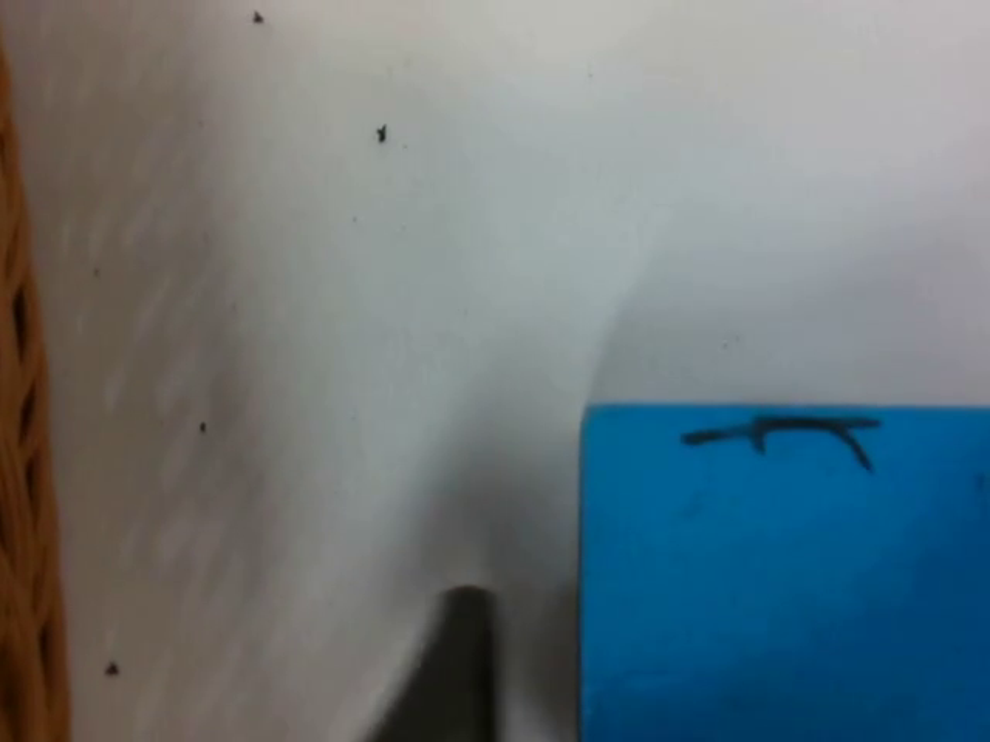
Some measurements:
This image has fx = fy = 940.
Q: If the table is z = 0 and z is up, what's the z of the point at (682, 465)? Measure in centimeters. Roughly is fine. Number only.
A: 5
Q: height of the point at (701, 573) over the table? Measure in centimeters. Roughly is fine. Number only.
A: 5
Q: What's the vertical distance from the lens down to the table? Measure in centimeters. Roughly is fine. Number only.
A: 14
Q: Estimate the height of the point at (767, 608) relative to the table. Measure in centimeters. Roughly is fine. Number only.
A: 5
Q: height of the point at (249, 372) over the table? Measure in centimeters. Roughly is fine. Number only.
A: 0
